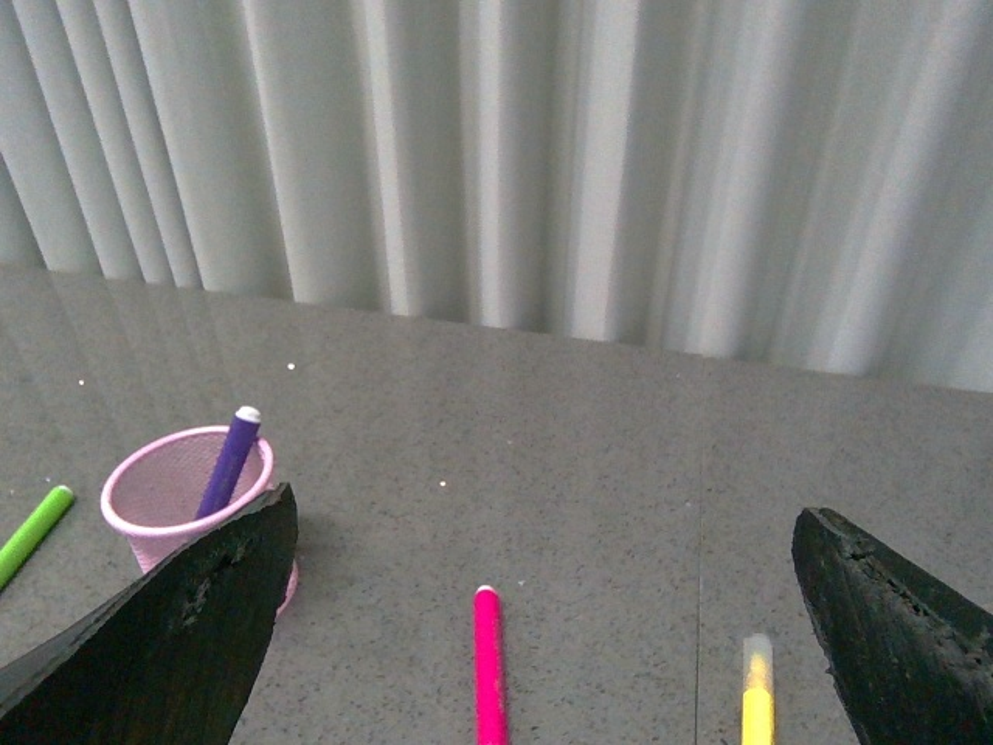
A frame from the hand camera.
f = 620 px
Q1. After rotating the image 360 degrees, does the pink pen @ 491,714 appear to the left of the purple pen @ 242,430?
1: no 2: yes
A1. 1

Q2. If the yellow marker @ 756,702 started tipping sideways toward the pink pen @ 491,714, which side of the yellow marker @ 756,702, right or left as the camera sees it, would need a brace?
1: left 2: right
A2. 1

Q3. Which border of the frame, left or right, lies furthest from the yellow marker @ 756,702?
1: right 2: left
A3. 2

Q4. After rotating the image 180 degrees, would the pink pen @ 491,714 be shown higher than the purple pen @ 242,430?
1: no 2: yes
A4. 2

